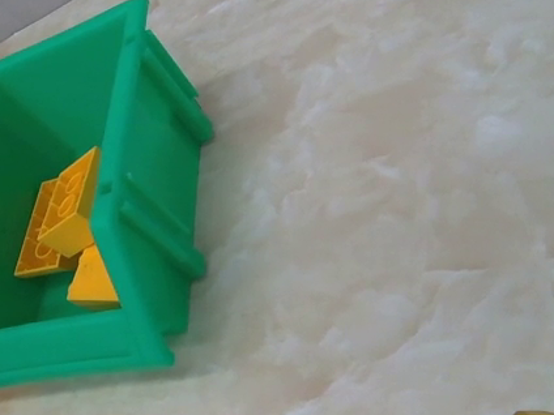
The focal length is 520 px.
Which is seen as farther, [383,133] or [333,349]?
[383,133]

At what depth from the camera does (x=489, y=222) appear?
213 mm

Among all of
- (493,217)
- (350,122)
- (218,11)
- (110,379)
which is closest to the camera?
(493,217)

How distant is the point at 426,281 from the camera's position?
210 mm

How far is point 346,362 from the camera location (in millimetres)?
205

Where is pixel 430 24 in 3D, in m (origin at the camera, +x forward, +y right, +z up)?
(0.285, 0.082, 0.098)

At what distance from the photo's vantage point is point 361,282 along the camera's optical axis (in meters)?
0.221

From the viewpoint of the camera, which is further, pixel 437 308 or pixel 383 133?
pixel 383 133

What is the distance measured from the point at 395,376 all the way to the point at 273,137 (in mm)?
147

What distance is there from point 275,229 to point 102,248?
0.091 m

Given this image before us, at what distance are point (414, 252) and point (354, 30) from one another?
0.150 metres

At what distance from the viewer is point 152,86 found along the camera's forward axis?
0.823ft

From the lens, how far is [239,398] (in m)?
0.215

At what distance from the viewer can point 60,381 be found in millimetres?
259

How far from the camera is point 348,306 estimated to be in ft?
0.715

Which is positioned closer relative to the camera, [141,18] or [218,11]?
[141,18]

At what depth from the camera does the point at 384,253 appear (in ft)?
0.735

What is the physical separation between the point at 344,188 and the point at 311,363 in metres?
0.086

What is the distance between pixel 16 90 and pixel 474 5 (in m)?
0.261

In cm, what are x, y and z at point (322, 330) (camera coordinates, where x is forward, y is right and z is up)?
(21.7, 1.9, -5.3)

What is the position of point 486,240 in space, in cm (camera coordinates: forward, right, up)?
(20.9, 8.4, -1.4)

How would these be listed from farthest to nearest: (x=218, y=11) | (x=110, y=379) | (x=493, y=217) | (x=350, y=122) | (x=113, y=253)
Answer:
(x=218, y=11), (x=350, y=122), (x=110, y=379), (x=493, y=217), (x=113, y=253)

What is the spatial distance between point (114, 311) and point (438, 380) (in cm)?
13.1
